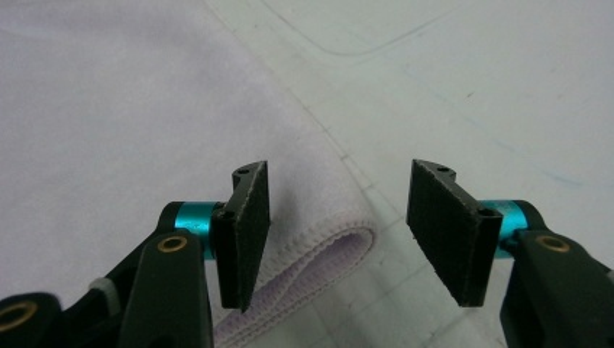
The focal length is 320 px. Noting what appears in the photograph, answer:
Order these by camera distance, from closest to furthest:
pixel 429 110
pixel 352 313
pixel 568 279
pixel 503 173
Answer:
pixel 568 279 < pixel 352 313 < pixel 503 173 < pixel 429 110

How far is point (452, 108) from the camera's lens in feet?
0.49

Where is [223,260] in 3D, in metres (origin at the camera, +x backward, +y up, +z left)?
(-0.070, -0.019, 0.018)

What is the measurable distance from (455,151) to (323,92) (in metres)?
0.07

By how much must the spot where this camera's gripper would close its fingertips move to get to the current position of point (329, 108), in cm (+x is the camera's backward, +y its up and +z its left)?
(-4.8, 4.0, -0.3)

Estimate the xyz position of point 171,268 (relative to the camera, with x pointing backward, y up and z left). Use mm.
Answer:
(-61, -18, 26)

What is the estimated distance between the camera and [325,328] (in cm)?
10.4

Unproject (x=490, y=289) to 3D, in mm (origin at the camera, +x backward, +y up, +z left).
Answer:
(-104, -39, -61)

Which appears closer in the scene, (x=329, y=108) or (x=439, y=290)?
(x=439, y=290)

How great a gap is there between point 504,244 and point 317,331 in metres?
0.06

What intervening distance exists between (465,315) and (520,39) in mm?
154

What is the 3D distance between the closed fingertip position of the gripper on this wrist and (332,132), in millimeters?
45

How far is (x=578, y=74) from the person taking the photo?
15.4cm

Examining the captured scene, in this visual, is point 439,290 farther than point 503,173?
No

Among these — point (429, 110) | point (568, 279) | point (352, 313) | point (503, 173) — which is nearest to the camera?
point (568, 279)

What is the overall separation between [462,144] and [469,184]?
0.02 meters

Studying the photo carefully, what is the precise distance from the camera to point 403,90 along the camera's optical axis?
16.1 centimetres

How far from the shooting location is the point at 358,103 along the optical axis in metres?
0.16

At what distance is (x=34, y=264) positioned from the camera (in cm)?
12.6

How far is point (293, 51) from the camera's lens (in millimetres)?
191

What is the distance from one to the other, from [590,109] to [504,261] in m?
0.10

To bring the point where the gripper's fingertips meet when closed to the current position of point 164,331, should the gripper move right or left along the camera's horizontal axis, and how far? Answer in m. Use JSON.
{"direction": "left", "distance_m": 0.031}

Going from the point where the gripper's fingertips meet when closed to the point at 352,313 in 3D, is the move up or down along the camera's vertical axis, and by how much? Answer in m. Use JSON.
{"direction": "down", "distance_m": 0.041}

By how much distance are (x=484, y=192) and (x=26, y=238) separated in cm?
20.4

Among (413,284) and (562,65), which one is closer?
(413,284)

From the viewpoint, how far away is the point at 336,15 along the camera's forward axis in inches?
8.19

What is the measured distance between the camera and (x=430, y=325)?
0.10 meters
